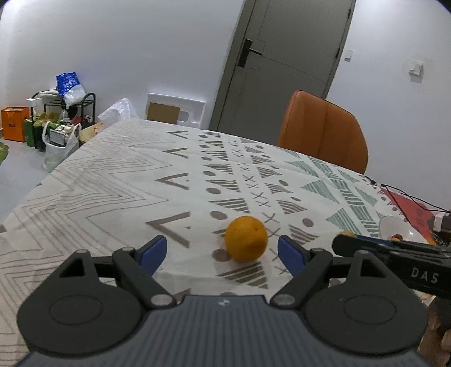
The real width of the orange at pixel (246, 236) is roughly 4 cm.
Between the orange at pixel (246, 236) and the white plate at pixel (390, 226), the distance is 28 cm.
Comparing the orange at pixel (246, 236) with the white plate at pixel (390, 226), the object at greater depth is the white plate.
